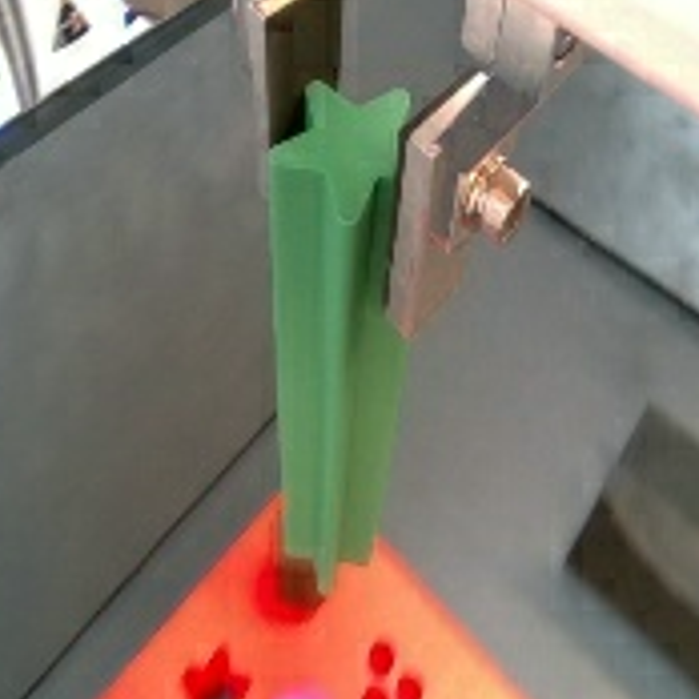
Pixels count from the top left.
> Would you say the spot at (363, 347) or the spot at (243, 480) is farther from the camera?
My answer is the spot at (243, 480).
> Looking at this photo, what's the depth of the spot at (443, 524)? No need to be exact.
It's 0.45 m away.
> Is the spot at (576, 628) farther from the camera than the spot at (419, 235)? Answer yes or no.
yes
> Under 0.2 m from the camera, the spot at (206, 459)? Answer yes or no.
no
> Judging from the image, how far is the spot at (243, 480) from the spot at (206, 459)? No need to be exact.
roughly 0.03 m
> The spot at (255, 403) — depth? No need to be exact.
0.47 m.
